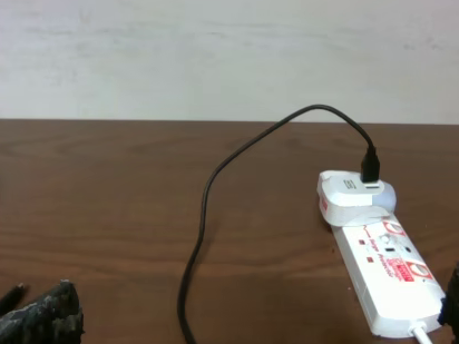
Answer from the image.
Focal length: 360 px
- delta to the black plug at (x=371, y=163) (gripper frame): 10.9 centimeters to the right / 5.7 centimeters down / 24.2 centimeters forward
